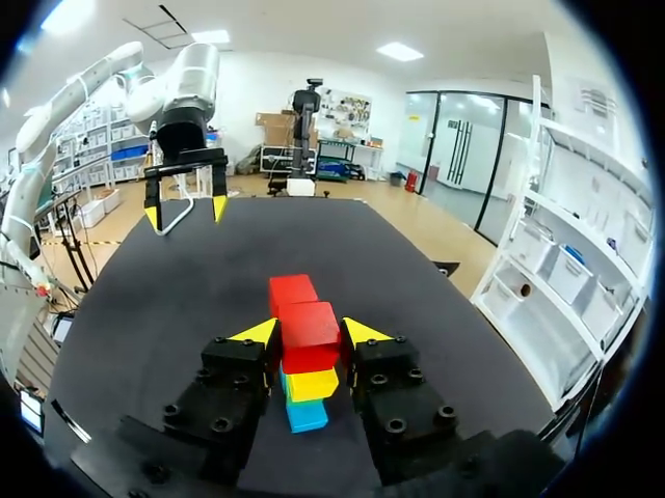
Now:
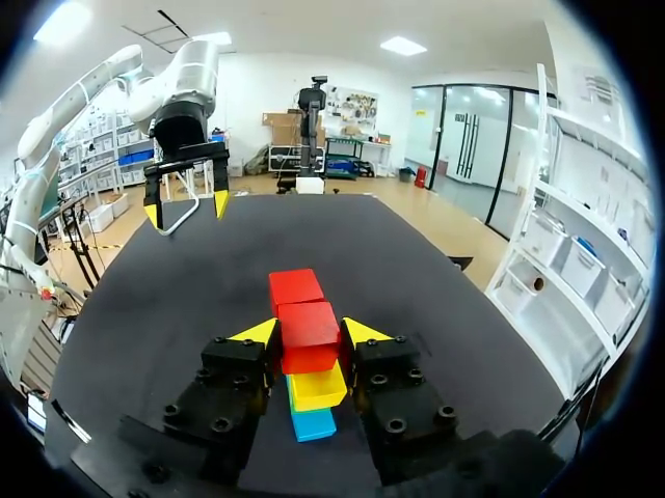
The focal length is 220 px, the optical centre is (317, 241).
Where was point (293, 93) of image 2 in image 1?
[288, 95]
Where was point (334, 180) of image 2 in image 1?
[324, 182]
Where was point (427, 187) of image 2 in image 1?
[417, 191]
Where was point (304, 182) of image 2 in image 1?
[296, 183]
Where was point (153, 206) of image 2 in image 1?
[153, 209]
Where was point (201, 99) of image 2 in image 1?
[201, 104]
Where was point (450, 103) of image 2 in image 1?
[444, 109]
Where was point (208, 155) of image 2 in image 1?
[208, 160]
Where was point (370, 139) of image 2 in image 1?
[362, 142]
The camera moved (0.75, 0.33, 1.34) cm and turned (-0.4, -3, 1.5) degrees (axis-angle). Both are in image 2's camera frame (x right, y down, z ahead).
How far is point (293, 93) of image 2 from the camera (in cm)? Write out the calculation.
Same point in image 1: (288, 95)
Lens distortion: too large to triangulate
Depth ~ 359.4 cm
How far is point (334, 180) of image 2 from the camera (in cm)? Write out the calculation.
Same point in image 1: (324, 182)
Lens distortion: small
Corrected for the turn = (324, 182) rotated by (0.4, 3, -1.5) degrees = (334, 180)
Disparity in x = 334 - 334 = 0 px, too small to triangulate
Depth ~ 398.7 cm
